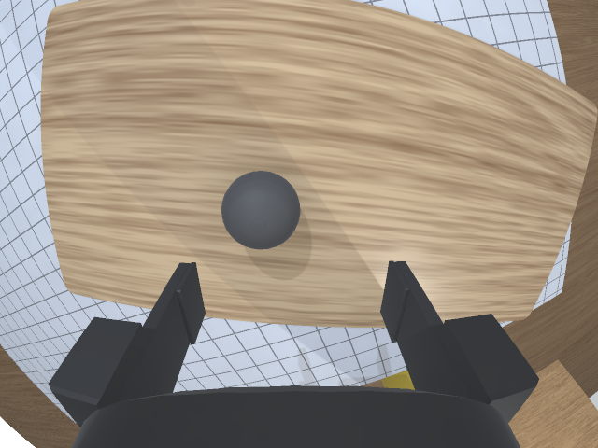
The depth of the point at column 386, row 238 exceeds that of the point at column 345, row 91 by 2.0 inches.
The depth of the point at column 592, row 59 exceeds that of the ball located at column 261, row 210 by 28.1 inches.
Straight-line distance, the point at column 487, row 147 to the ball located at column 261, row 210: 8.2 inches.
The point at column 423, row 63 is at a depth of 8.2 inches.
From the viewpoint of this photo, the point at column 287, row 344 is 12.2 inches away.
The distance from the point at column 592, row 59 to the point at column 423, row 63 is 69.7 inches.
